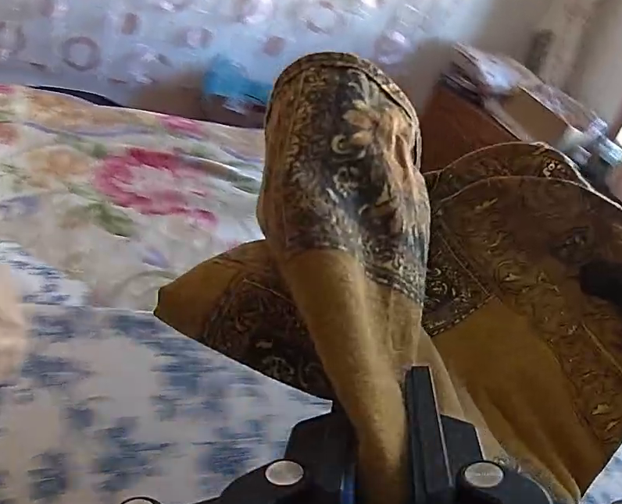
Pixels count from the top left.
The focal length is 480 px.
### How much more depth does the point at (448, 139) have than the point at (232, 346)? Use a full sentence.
Measured from the camera, the point at (448, 139) sits behind the point at (232, 346) by 1856 mm.

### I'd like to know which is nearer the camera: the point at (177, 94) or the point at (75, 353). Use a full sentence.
Between the point at (177, 94) and the point at (75, 353), the one more in the foreground is the point at (75, 353).

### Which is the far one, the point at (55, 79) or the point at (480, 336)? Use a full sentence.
As for the point at (55, 79) and the point at (480, 336), the farther away is the point at (55, 79).

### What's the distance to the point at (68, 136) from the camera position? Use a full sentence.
The estimated depth of the point at (68, 136) from the camera is 955 mm.

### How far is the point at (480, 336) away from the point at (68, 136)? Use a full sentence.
The real-world distance between the point at (480, 336) and the point at (68, 136) is approximately 1043 mm.

